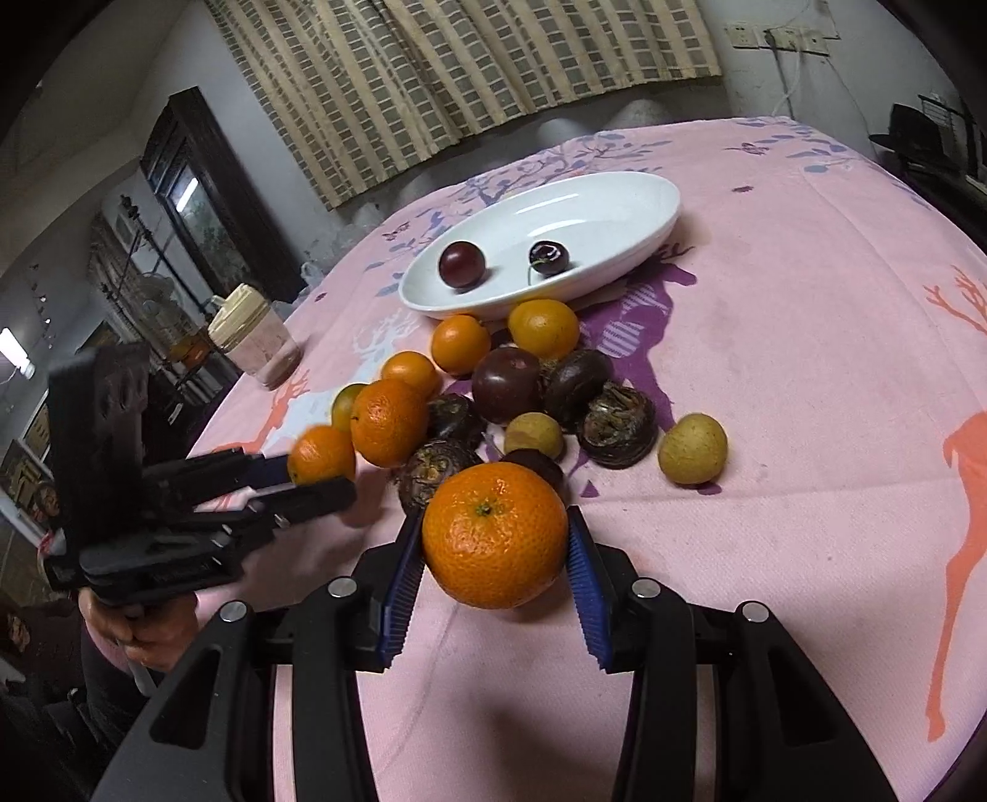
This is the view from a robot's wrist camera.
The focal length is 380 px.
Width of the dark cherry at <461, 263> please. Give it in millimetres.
39
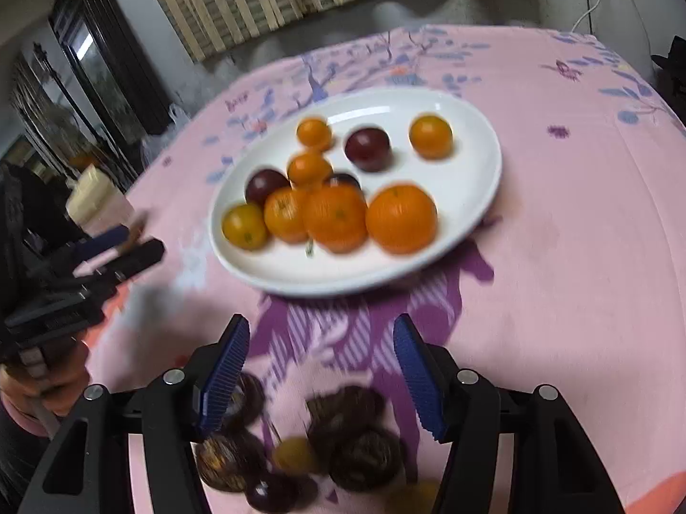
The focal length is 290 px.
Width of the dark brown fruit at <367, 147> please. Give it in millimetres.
39
